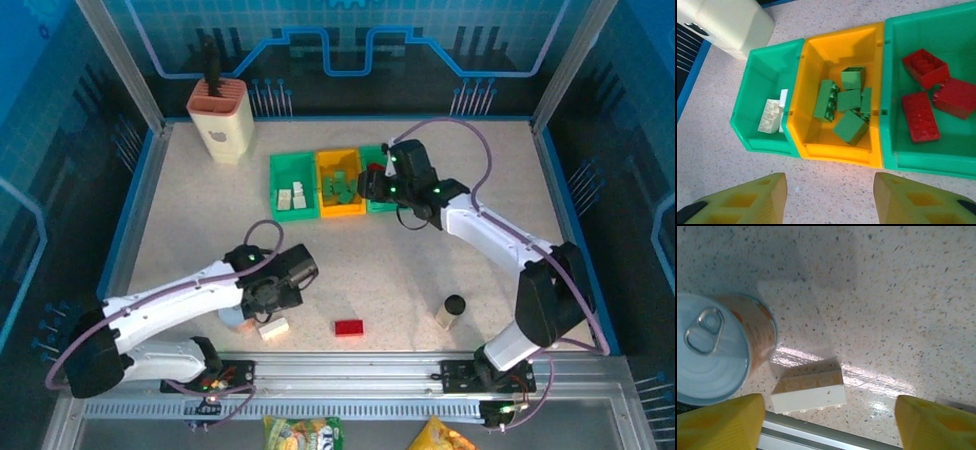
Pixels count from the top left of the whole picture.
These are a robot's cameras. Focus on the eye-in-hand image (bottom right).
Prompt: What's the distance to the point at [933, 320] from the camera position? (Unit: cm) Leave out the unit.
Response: 16.8

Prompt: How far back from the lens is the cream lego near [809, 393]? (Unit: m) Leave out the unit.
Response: 0.153

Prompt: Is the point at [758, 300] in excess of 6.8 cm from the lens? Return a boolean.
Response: true

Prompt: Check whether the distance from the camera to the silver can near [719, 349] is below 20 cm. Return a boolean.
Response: true

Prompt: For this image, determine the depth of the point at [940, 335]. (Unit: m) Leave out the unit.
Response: 0.172

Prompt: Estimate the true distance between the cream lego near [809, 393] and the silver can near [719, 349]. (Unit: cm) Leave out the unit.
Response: 7.7

